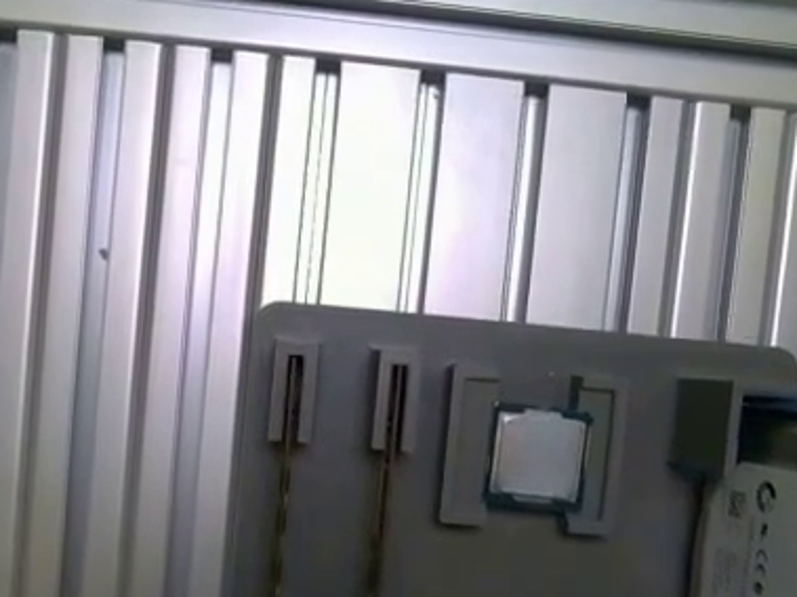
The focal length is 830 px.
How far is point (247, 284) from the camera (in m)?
0.310
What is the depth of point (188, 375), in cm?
31.2
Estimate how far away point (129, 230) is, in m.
0.308
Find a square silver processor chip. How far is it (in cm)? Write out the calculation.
Position in the image: (539, 442)
Endpoints: (531, 505), (543, 409)
Apparent size = √((543 − 531)² + (505 − 409)²) = 97 px
Actual size ≈ 3.5 cm
Depth = focal length × actual size ÷ apparent size = 830 × 3.5 ÷ 97 = 29.9 cm
